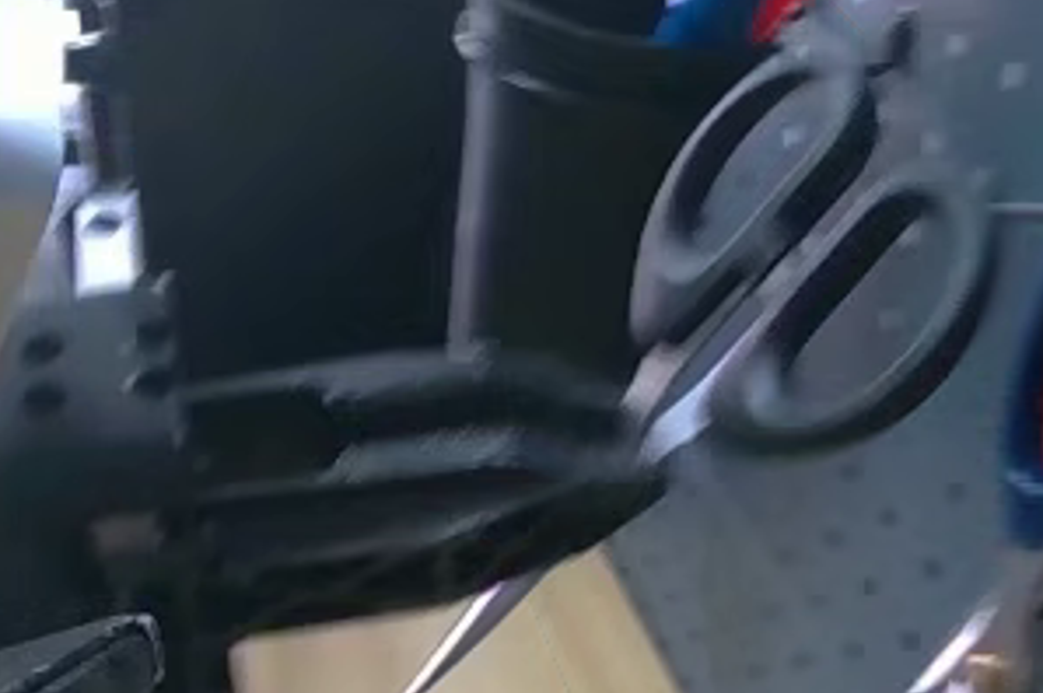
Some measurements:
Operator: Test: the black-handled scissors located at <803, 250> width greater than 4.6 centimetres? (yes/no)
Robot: Yes
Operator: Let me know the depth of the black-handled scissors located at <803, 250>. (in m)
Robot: It's about 0.197 metres away.
